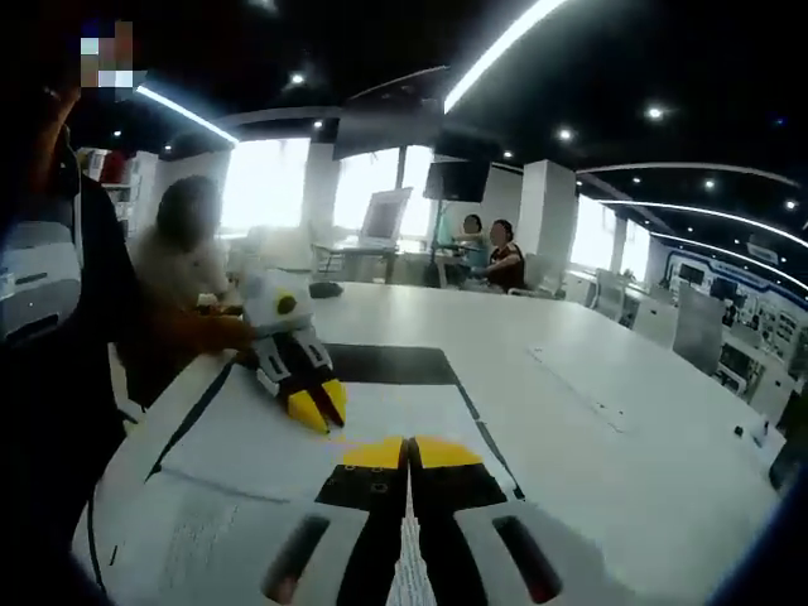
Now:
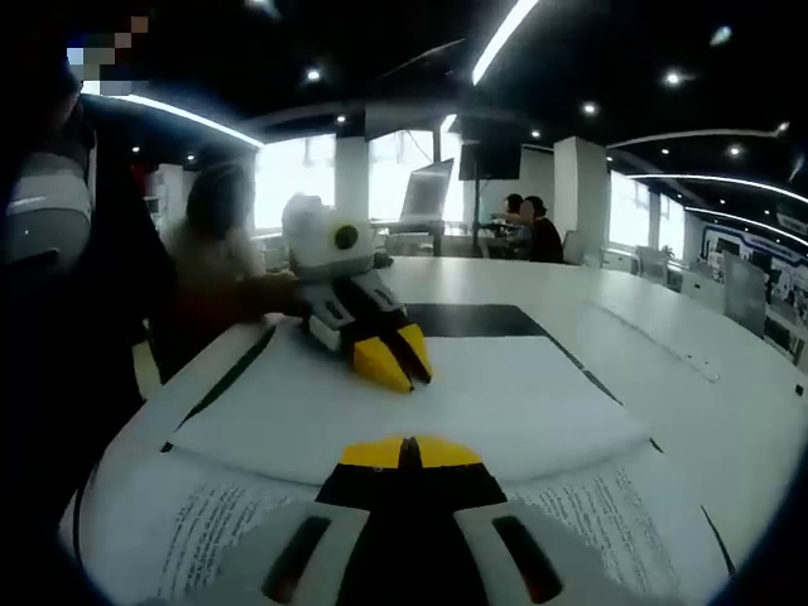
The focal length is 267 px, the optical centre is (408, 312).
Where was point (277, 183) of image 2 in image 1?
[248, 181]
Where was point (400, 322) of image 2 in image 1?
[326, 376]
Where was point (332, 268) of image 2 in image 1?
[276, 326]
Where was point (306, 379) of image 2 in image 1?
[253, 416]
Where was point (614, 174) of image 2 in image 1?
[582, 198]
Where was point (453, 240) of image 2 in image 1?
[411, 258]
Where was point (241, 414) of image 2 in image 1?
[208, 443]
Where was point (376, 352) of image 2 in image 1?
[304, 402]
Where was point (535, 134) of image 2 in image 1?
[508, 154]
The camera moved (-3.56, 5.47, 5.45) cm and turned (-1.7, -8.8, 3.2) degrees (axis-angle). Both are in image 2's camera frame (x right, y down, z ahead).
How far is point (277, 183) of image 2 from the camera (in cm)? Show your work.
In image 1: (248, 181)
Lens distortion: too large to triangulate
Estimated depth ≈ 394.4 cm
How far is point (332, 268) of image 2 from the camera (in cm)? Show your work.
In image 1: (276, 326)
Lens distortion: too large to triangulate
Estimated depth ≈ 22.8 cm
